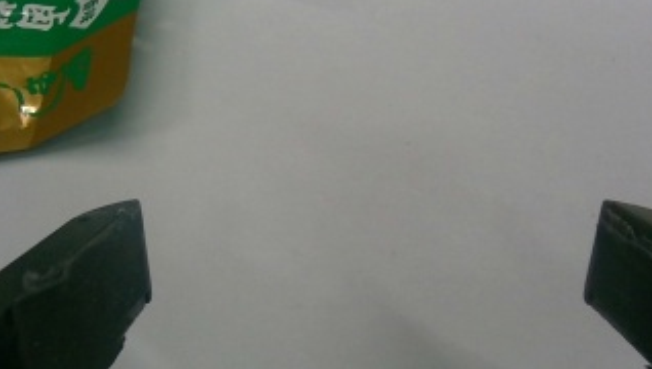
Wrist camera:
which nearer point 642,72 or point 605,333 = point 605,333
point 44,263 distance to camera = 6.4 cm
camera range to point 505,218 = 16.5 cm
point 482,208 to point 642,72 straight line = 11.6 cm
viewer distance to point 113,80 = 18.2 cm
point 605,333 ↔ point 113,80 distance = 20.2 cm
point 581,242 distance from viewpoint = 15.9 cm
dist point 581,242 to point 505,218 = 2.7 cm
